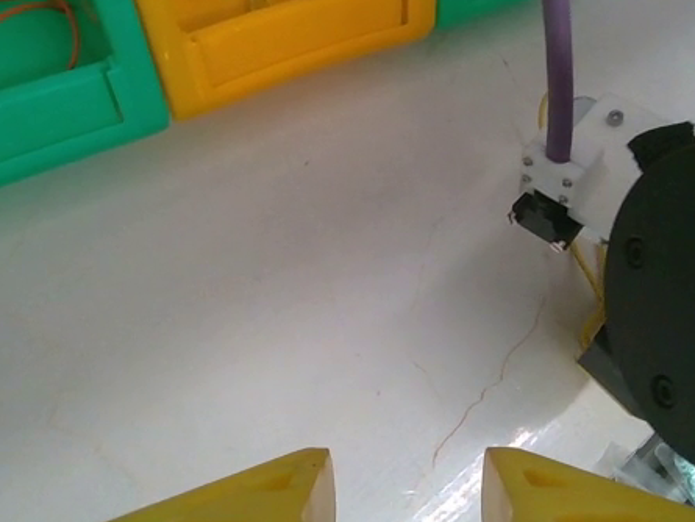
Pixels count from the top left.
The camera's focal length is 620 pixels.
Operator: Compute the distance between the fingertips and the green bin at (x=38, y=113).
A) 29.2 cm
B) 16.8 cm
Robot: B) 16.8 cm
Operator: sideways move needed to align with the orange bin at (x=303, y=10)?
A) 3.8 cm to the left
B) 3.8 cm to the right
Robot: A) 3.8 cm to the left
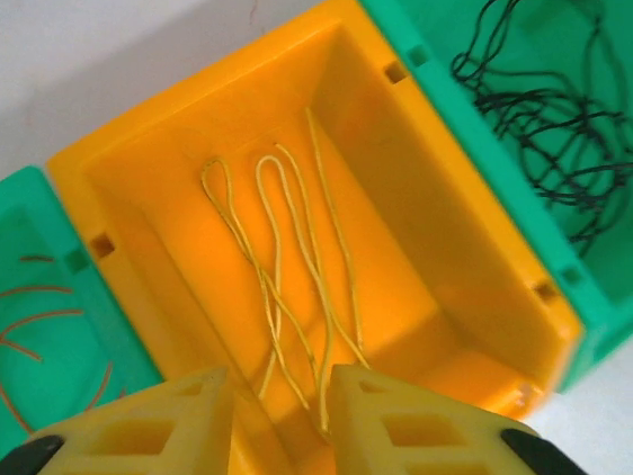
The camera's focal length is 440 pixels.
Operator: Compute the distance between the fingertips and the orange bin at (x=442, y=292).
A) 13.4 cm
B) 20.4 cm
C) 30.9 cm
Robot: A) 13.4 cm
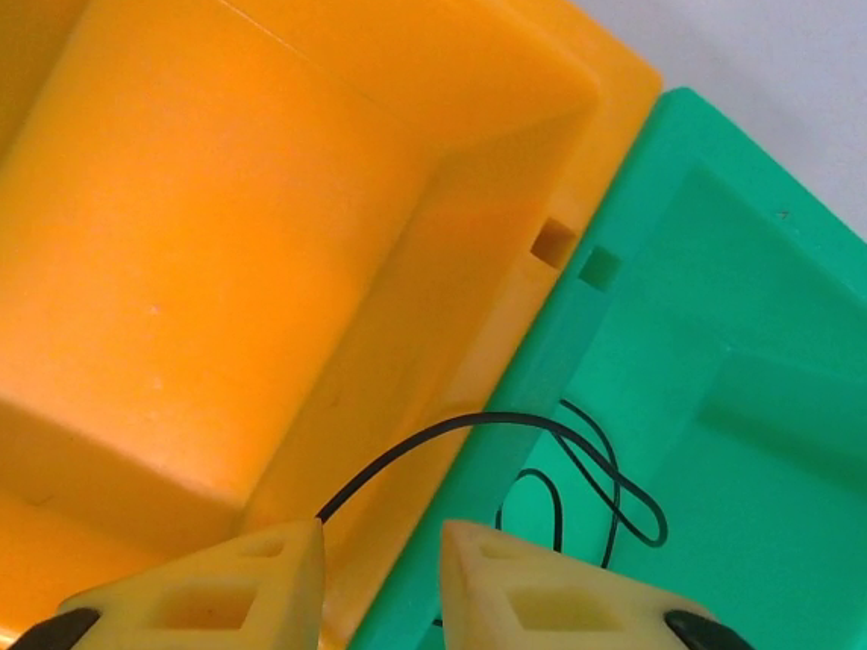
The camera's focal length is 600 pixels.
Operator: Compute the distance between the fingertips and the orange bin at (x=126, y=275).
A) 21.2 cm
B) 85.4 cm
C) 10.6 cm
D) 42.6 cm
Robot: C) 10.6 cm
